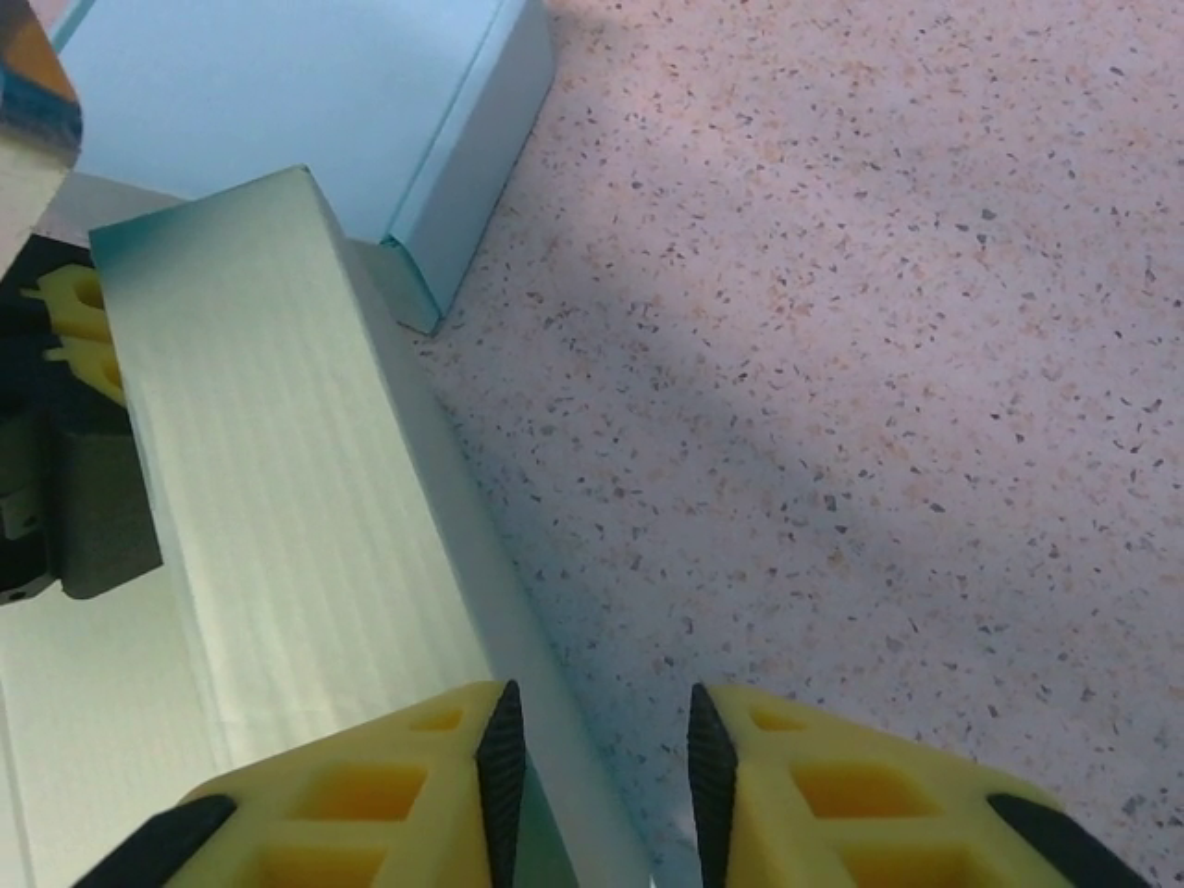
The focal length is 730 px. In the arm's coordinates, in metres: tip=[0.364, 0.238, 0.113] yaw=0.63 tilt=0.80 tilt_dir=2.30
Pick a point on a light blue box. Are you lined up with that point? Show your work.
Light blue box: pixel (404, 100)
Where the gripper would land if lowered vertically: (645, 713)
Gap right in the picture ≈ -0.062 m
Gap up in the picture ≈ 0.168 m
Picture right, in the arm's axes = (cos(yaw), sin(yaw)) = (cos(0.63), sin(0.63)) = (0.808, 0.589)
Picture up, in the arm's axes = (-sin(yaw), cos(yaw)) = (-0.589, 0.808)
Move = gap right × picture right + gap up × picture up = -0.062 × (0.808, 0.589) + 0.168 × (-0.589, 0.808) = (-0.149, 0.099) m
New position = tip + move = (0.364, 0.238) + (-0.149, 0.099) = (0.215, 0.337) m
Distance to move = √((-0.149)² + 0.099²) = 0.179 m
Lined up (within 0.02 m)? 0.179 ≥ 0.02, so no
